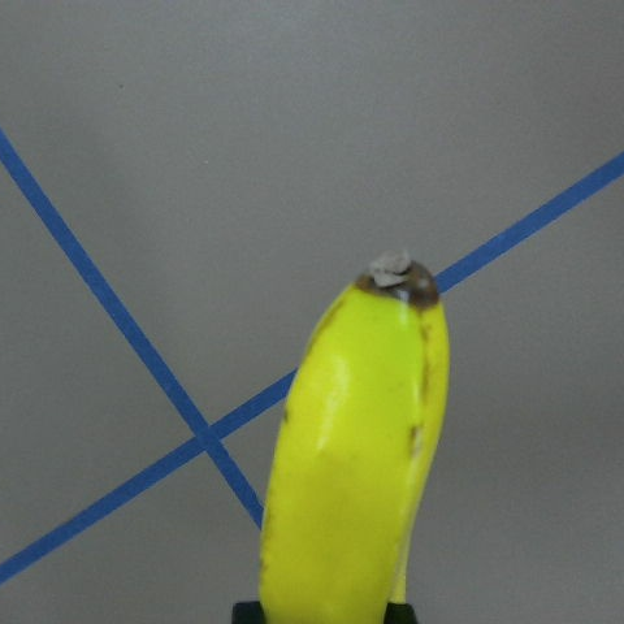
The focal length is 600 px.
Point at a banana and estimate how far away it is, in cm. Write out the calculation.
Location: (367, 397)
Edges: (281, 427), (432, 458)
Size in the image = √((432 - 281)² + (458 - 427)²) = 154 px
True size ≈ 3.3 cm
Depth = focal length × true size / size in the image = 600 × 3.3 / 154 = 12.9 cm
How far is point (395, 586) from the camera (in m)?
0.13
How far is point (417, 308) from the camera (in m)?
0.13
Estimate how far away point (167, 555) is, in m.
0.34
